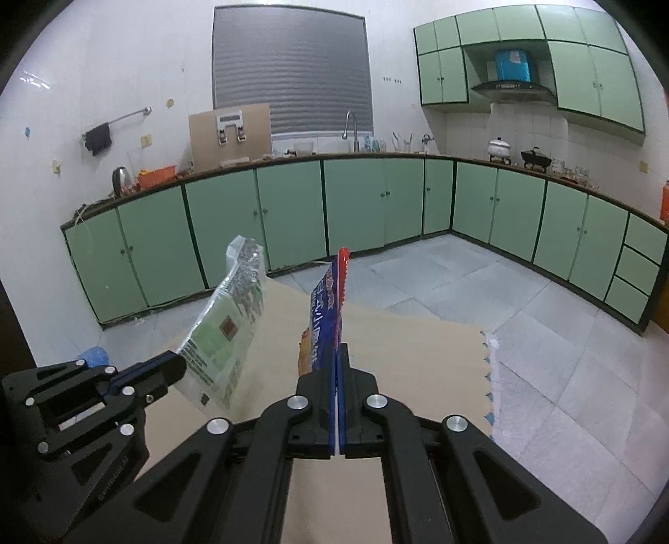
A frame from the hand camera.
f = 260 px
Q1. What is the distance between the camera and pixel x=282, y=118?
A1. 5.7 ft

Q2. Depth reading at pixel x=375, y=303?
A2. 4.7 ft

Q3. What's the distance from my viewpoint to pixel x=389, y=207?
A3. 6.3 ft

